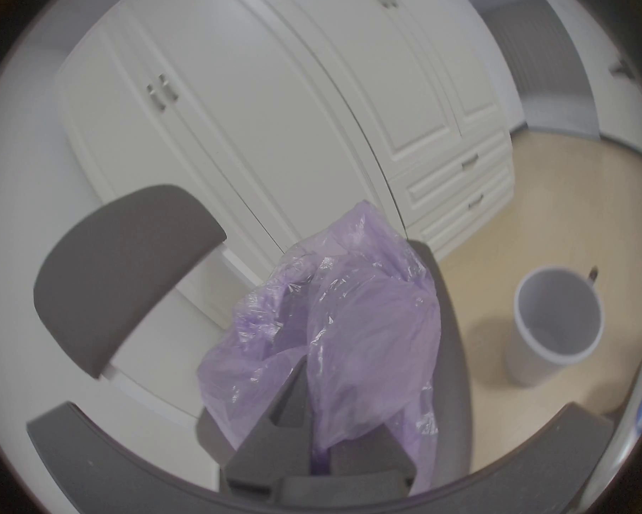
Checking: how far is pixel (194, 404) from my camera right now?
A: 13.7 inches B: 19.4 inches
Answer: B
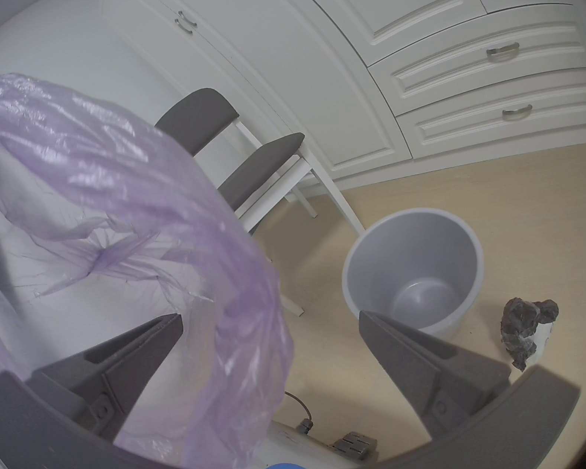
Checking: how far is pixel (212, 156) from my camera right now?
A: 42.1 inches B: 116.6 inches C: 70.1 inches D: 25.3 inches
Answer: A
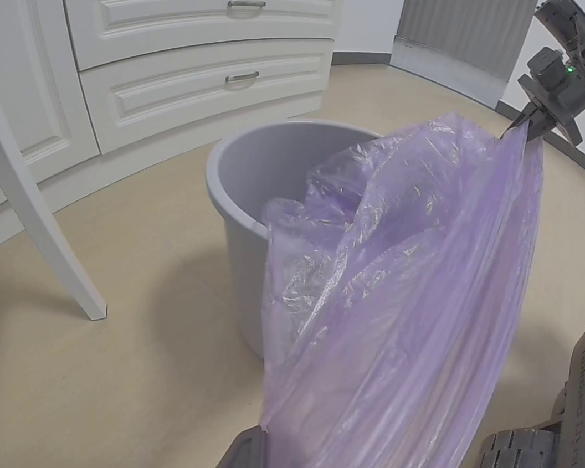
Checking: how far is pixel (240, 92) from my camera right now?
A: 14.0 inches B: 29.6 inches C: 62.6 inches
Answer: B
